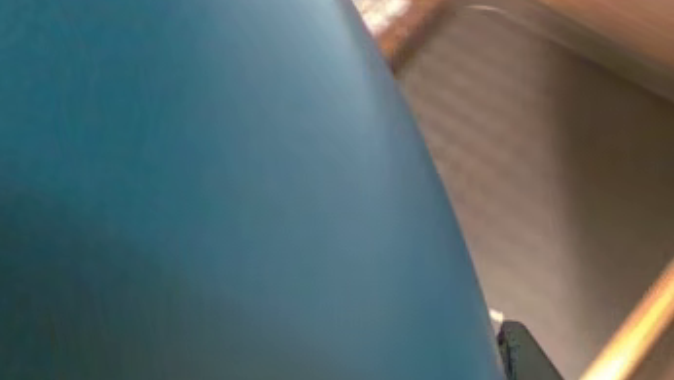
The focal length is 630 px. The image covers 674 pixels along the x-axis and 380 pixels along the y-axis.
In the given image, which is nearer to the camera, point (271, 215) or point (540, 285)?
point (271, 215)

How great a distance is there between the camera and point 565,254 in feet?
1.352

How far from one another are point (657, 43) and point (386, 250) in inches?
17.75

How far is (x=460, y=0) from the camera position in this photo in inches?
20.42

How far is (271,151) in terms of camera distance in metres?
0.066

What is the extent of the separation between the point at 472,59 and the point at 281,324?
0.465 meters

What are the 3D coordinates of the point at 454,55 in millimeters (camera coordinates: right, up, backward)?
(97, 110, -505)

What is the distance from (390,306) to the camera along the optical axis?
0.067 metres

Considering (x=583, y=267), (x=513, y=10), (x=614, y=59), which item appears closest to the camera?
(x=583, y=267)

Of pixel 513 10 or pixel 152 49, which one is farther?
pixel 513 10

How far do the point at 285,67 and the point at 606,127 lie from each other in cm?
41.2

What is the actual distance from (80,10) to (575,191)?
0.408 meters

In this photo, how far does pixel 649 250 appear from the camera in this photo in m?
0.390

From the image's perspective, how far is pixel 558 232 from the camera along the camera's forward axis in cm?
41.9

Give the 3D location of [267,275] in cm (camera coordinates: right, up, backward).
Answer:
(-0.6, -0.8, -6.3)

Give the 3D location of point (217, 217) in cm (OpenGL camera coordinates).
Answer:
(-1.1, -0.2, -6.2)

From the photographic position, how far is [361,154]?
0.071 meters

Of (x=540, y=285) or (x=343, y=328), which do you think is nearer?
(x=343, y=328)

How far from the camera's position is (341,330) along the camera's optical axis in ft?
0.211

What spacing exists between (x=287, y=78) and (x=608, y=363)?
14.69 inches

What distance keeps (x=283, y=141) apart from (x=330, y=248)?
0.012 m

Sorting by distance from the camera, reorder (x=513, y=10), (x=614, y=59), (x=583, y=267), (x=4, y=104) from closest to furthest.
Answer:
(x=4, y=104) → (x=583, y=267) → (x=614, y=59) → (x=513, y=10)

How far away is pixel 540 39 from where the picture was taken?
477 mm
